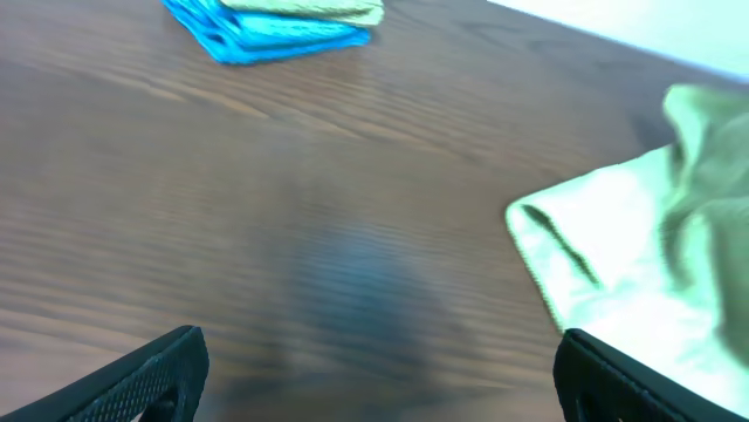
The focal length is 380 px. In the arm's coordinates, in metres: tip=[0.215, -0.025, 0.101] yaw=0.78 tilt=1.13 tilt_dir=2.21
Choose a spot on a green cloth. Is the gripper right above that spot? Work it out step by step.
Green cloth: pixel (630, 235)
Going straight down, the gripper lands at: (308, 420)
Error right in the image ≈ 0.238 m
Error up in the image ≈ 0.140 m
Image right, in the arm's axes = (cos(yaw), sin(yaw)) = (cos(0.78), sin(0.78)) = (0.711, 0.703)
Image up, in the arm's axes = (-sin(yaw), cos(yaw)) = (-0.703, 0.711)
Move = error right × image right + error up × image up = 0.238 × (0.711, 0.703) + 0.140 × (-0.703, 0.711) = (0.071, 0.267) m
New position = tip + move = (0.215, -0.025) + (0.071, 0.267) = (0.286, 0.242) m
Distance to move = √(0.071² + 0.267²) = 0.276 m
Lined up (within 0.02 m)? 0.276 ≥ 0.02, so no
